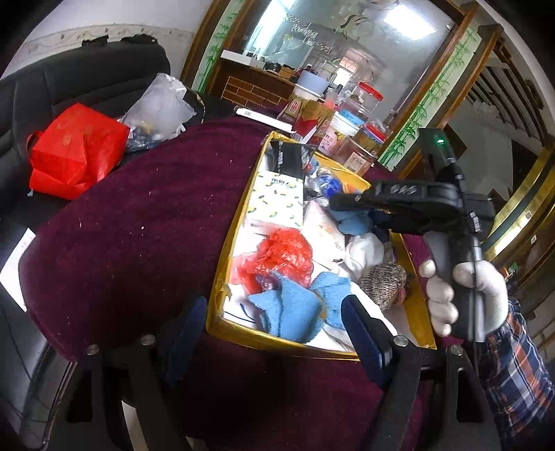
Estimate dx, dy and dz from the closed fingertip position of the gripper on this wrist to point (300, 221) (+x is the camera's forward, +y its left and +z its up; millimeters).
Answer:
(68, -25, 52)

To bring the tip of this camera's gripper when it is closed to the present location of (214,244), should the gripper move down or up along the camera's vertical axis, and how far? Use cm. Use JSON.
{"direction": "up", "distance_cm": 3.0}

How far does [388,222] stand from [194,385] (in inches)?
10.25

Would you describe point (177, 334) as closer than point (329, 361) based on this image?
Yes

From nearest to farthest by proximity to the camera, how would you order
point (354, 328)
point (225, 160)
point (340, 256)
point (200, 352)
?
1. point (354, 328)
2. point (200, 352)
3. point (340, 256)
4. point (225, 160)

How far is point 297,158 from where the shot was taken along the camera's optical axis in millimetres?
274

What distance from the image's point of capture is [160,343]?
0.064 meters

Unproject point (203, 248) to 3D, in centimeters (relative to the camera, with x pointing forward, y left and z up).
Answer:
(17.2, 5.9, -0.7)

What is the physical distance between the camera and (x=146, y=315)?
0.117m

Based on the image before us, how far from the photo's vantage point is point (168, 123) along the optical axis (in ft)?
2.334

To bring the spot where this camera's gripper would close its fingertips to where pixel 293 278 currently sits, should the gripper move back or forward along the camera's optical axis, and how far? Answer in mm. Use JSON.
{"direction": "forward", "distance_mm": 24}

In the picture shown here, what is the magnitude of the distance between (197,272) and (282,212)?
0.093 metres

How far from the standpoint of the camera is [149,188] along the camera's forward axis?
0.180m

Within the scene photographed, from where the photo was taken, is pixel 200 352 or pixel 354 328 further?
pixel 200 352

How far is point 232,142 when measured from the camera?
311 millimetres

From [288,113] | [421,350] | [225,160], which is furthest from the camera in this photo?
[288,113]

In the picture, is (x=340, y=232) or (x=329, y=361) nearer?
(x=329, y=361)

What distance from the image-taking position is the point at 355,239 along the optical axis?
0.738 feet

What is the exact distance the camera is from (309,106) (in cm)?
40.0

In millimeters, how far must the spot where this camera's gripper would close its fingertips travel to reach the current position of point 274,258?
36

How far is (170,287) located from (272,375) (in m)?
0.096

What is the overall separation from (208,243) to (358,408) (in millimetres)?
198

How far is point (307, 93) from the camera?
0.409 m

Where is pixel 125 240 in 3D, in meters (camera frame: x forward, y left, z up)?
(0.139, 0.117, -0.001)

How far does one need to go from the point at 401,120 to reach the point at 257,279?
1.437 metres

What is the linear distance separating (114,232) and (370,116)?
2.103 feet

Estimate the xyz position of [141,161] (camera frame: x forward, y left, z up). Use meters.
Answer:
(0.197, 0.151, 0.089)
